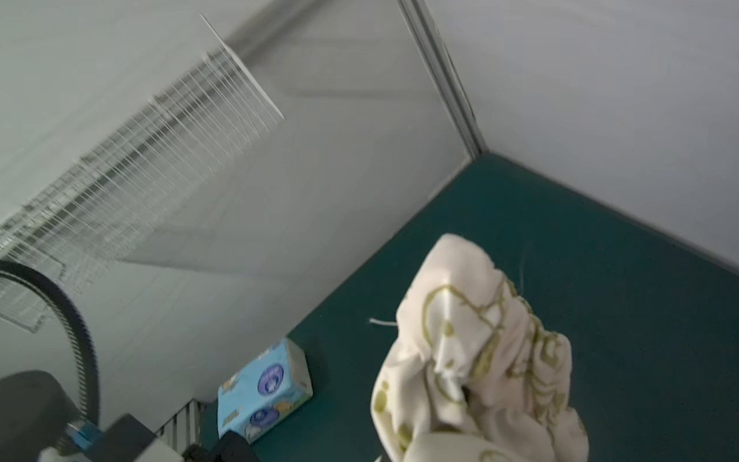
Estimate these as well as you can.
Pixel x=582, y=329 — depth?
45.5 cm.
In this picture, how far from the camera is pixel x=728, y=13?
26.4 cm.
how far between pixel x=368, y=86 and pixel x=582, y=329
47.3 cm.
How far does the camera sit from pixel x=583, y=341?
44.3 cm.
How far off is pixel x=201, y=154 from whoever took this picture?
59.3 cm.
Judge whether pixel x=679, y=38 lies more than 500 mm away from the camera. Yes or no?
No.
